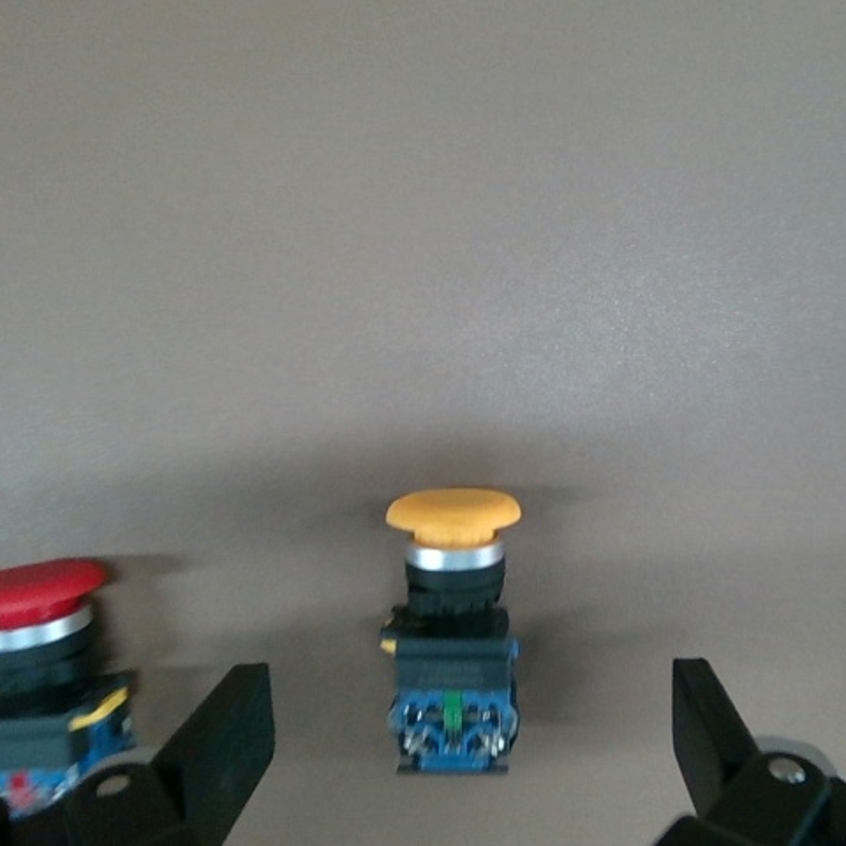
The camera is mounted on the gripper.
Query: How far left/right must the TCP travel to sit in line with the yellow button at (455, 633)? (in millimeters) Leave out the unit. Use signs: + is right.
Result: -7
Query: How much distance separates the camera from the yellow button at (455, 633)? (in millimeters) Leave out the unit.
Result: 199
